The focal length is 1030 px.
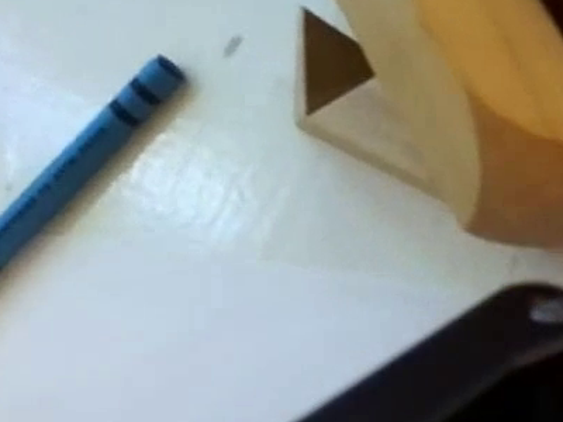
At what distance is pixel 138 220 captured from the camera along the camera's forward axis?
24.3cm

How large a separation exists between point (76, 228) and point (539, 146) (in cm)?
12.3

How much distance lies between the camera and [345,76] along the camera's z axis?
20.1 cm

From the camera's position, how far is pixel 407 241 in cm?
20.8

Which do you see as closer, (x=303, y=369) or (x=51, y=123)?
(x=303, y=369)

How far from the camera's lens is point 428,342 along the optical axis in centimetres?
11.4

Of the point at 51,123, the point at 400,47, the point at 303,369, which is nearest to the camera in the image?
the point at 400,47

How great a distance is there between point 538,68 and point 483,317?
63mm

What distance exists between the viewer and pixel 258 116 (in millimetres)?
235

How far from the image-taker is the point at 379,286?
208 mm

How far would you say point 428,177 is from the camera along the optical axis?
0.183 meters

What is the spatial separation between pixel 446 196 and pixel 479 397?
0.070m

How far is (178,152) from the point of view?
0.243 metres

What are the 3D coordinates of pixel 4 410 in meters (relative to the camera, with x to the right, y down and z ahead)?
(-0.056, 0.042, 0.245)

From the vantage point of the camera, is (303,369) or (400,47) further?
(303,369)

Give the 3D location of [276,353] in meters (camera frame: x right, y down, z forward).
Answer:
(0.000, 0.028, 0.216)

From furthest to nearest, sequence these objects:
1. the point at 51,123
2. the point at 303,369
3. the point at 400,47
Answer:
the point at 51,123, the point at 303,369, the point at 400,47

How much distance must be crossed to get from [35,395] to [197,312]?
0.133ft

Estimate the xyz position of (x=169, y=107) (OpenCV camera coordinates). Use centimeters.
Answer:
(-2.4, -2.4, 24.8)

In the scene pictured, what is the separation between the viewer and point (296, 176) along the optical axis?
22.5cm

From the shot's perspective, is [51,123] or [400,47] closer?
[400,47]

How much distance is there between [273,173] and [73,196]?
49mm

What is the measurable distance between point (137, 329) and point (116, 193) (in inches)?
1.30
